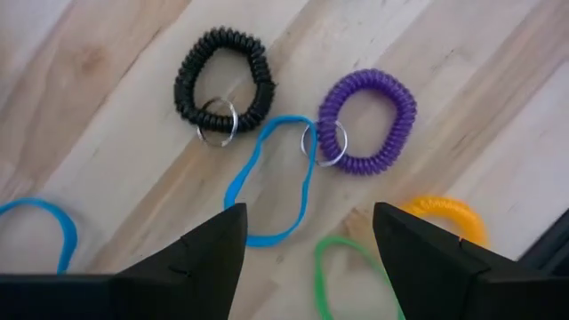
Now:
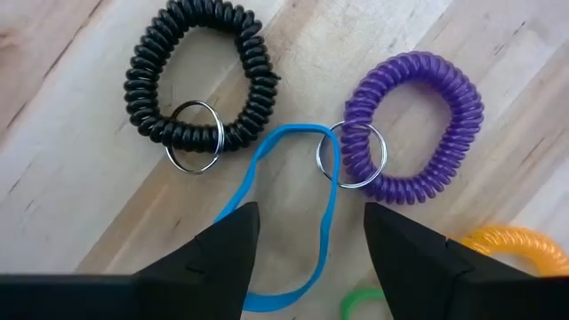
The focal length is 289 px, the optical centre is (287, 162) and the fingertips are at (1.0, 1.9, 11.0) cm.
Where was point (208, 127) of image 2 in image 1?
[227, 116]
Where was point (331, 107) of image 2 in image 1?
[312, 104]
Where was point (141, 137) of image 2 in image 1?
[182, 121]
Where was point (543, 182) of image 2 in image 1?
[466, 165]
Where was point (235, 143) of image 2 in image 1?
[244, 127]
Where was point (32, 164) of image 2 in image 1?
[107, 137]
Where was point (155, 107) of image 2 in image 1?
[192, 101]
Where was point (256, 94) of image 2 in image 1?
[260, 95]
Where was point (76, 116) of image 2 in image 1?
[139, 106]
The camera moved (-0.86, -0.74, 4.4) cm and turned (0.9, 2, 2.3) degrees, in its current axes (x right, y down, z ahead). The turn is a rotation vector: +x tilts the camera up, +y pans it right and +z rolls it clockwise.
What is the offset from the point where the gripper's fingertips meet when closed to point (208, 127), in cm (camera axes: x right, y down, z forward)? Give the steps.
In image 1: (227, 116)
Lens distortion: small
With the camera's turn undone = (227, 116) rotated by (-0.9, -2, -2.3) degrees = (215, 123)
Parallax in x = 215 - 208 = 7 px, too small to triangulate
Depth by eye ~ 9.0 cm
Right of the camera = (x - centre x) * depth / focal length = (208 - 287) * 9.0 / 289 = -2.5 cm
Down from the camera = (y - centre y) * depth / focal length = (127 - 162) * 9.0 / 289 = -1.1 cm
From the fingertips = (right, down, depth) - fingertips = (-2.5, -1.1, 9.0) - (1.0, 1.9, 11.0) = (-3.5, -3.0, -2.0) cm
Between the fingers? no
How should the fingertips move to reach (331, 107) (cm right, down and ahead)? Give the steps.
In image 1: (312, 104)
Lens distortion: small
With the camera's turn undone = (312, 104) rotated by (-0.9, -2, -2.3) degrees = (300, 108)
Parallax in x = 300 - 331 = -31 px
Pixels from centre = 300 - 287 = 13 px
Depth = (focal length * move right - pixels from centre * move ahead) / parallax = (289 * (-0.86) - 13 * 4.4) / (-31) = (-248.54 - 57.2) / (-31) = -305.74 / (-31) = 9.9 cm
Right of the camera = (x - centre x) * depth / focal length = (331 - 287) * 9.9 / 289 = 1.5 cm
Down from the camera = (y - centre y) * depth / focal length = (107 - 162) * 9.9 / 289 = -1.9 cm
From the fingertips = (right, down, depth) - fingertips = (1.5, -1.9, 9.9) - (1.0, 1.9, 11.0) = (0.5, -3.8, -1.1) cm
Between the fingers? no
